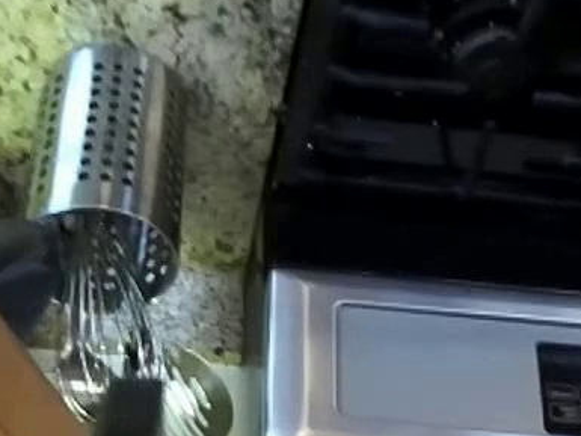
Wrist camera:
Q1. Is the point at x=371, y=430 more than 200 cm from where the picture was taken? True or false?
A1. False.

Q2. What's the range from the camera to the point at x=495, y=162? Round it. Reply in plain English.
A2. It's 98 cm away.

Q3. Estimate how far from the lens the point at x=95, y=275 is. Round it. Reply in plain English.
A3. The point at x=95, y=275 sits about 82 cm away.

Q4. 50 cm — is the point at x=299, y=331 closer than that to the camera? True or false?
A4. False.

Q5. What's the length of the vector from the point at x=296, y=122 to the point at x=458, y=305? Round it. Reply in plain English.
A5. About 20 cm.

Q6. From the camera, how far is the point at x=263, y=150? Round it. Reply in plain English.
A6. It's roughly 98 cm from the lens.

